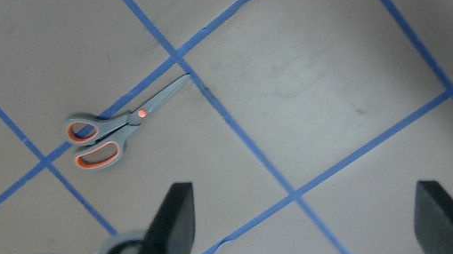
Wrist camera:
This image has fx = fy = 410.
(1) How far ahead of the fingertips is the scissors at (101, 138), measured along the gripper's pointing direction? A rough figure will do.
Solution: about 37 centimetres
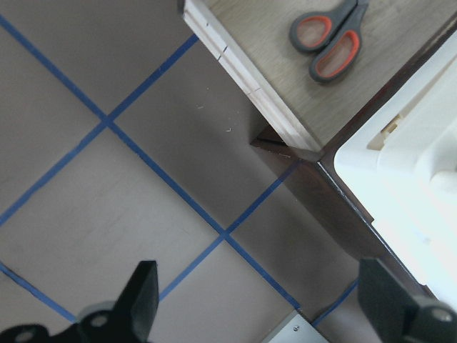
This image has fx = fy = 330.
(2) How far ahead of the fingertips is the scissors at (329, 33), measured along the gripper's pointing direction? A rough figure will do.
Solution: about 20 centimetres
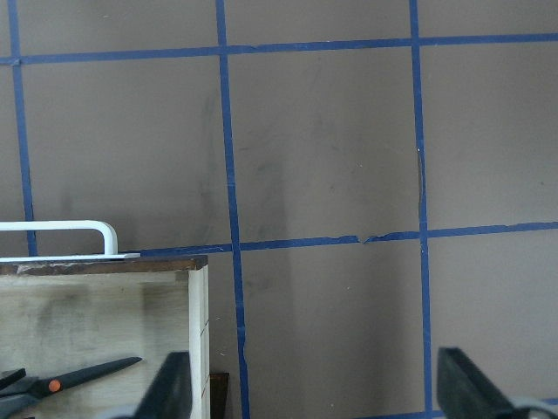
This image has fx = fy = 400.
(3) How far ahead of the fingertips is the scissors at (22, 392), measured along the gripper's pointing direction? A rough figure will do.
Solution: about 19 centimetres
